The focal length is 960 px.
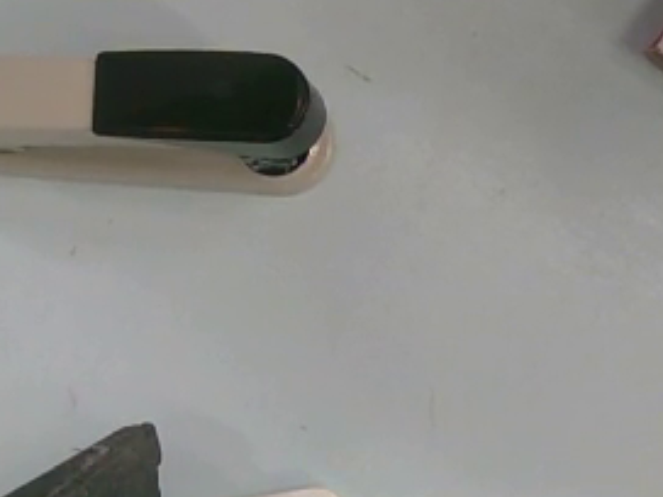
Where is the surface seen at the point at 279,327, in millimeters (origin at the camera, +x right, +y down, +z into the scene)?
(-17, 28, 331)

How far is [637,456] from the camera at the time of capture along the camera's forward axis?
33.2cm

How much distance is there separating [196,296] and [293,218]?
0.043m

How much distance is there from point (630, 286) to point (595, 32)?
9.4 centimetres

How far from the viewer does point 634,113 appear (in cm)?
34.4

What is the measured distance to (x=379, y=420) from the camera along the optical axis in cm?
32.9

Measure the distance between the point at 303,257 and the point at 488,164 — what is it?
0.074m

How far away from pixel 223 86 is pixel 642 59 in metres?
0.160

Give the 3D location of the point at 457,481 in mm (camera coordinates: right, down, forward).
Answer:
(44, 82, 328)

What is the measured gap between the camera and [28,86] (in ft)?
0.966

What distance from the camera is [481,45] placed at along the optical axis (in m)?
0.345

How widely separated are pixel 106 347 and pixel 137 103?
0.292 feet

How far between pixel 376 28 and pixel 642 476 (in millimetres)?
187

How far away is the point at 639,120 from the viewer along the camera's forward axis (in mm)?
344

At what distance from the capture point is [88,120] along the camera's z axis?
290 millimetres

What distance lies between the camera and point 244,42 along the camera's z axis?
13.48 inches

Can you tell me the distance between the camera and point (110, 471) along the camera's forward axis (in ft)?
0.432

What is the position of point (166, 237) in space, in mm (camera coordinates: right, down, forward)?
(-55, -3, 334)
